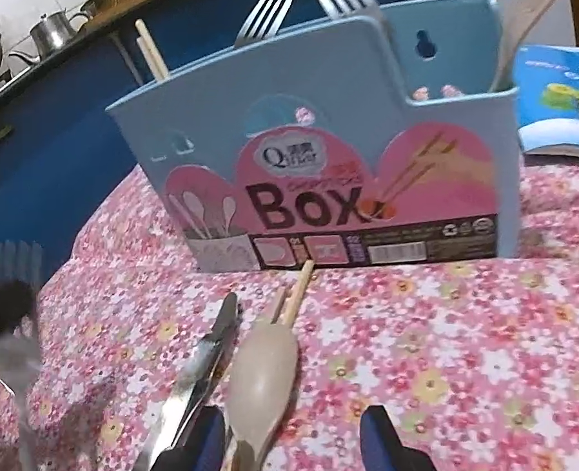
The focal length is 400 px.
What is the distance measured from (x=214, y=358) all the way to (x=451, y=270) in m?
0.11

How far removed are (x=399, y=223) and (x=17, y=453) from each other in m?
0.25

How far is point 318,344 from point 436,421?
61mm

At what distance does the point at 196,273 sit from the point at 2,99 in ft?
1.56

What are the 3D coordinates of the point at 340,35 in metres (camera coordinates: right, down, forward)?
(0.018, -0.072, 0.127)

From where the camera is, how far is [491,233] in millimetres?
162

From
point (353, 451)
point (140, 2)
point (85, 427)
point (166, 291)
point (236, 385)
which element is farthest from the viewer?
point (140, 2)

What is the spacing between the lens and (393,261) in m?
0.18

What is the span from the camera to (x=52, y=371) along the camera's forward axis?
0.21 m

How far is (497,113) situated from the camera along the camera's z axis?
0.430 ft

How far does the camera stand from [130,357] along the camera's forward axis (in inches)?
7.77

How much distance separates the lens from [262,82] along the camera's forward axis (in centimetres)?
14.7

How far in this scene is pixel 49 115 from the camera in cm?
50.6

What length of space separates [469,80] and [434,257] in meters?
0.09

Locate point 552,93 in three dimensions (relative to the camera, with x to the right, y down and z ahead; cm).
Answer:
(20.0, -12.2, 24.5)

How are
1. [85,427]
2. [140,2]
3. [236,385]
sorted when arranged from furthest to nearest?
1. [140,2]
2. [85,427]
3. [236,385]

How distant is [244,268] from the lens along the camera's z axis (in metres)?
0.22

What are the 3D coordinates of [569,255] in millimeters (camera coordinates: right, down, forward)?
(142, 3, 165)

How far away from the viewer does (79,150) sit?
0.55m

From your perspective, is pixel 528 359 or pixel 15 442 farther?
pixel 15 442

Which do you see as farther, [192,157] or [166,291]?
[166,291]

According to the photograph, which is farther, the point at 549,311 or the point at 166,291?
the point at 166,291
